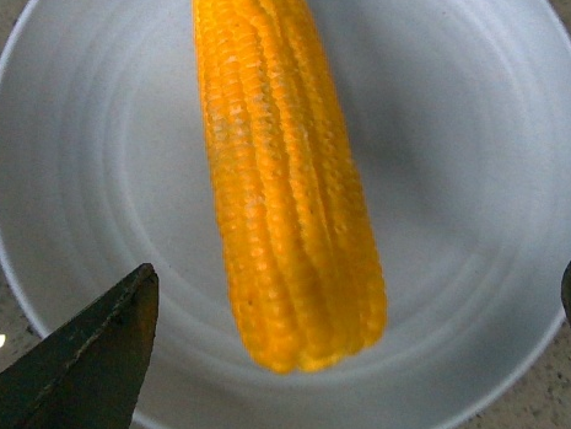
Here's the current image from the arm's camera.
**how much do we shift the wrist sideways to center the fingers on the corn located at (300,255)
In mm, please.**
left 13mm

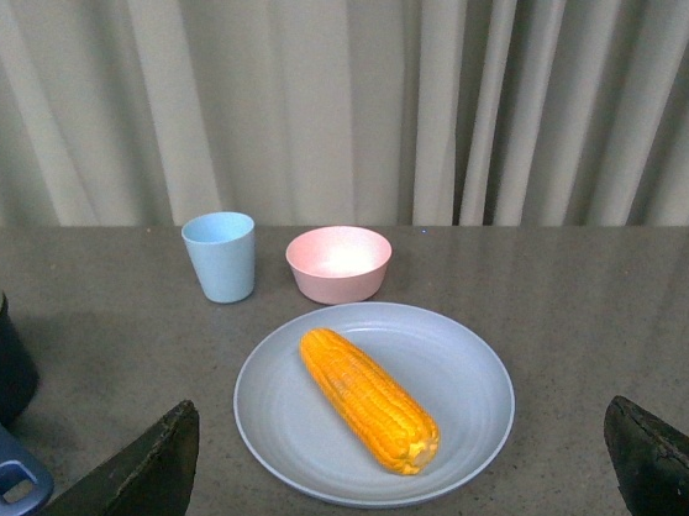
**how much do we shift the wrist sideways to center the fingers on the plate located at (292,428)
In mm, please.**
left 63mm

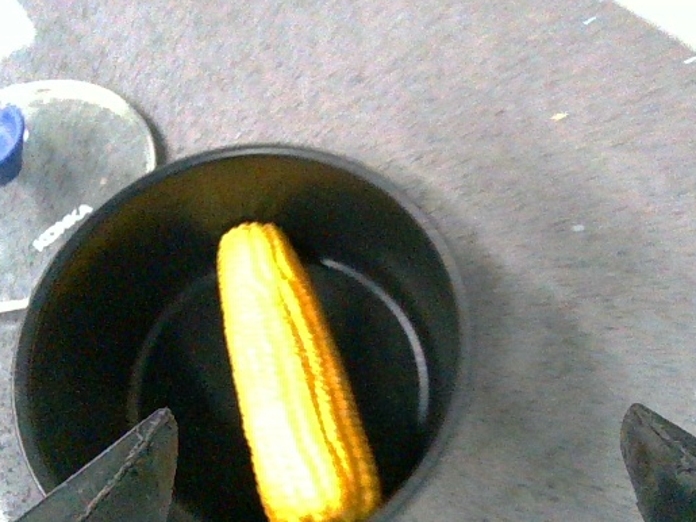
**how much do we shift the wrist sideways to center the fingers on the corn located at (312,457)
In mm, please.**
left 24mm

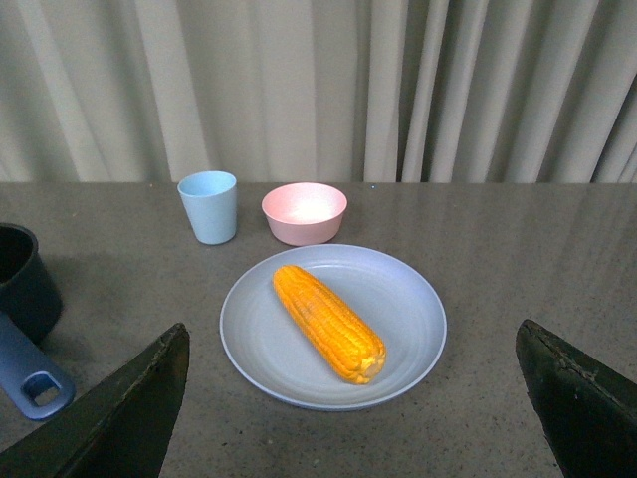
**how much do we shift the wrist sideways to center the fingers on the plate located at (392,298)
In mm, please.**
right 75mm

